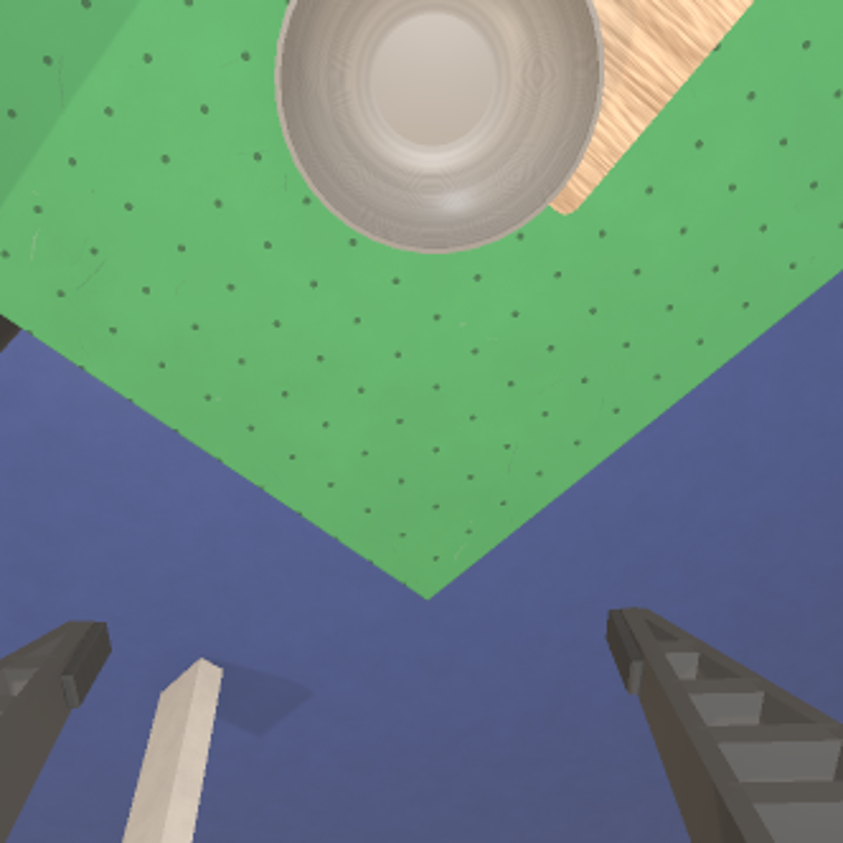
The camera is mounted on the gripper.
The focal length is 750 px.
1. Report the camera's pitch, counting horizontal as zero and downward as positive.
59 degrees.
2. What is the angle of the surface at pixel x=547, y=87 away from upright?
51 degrees.
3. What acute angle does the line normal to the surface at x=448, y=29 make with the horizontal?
90 degrees.
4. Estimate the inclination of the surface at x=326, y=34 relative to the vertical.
49 degrees.
